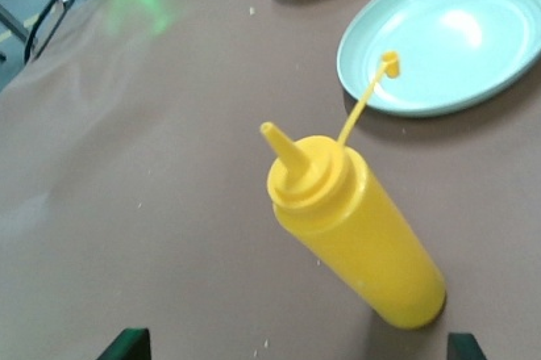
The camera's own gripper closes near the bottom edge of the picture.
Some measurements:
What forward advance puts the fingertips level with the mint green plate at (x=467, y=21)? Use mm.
323 mm.
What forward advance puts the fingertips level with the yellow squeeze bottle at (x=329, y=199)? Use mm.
55 mm.
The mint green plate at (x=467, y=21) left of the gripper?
No.
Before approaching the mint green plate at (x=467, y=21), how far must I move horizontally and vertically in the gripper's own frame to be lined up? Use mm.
Right by 134 mm, then up by 150 mm.
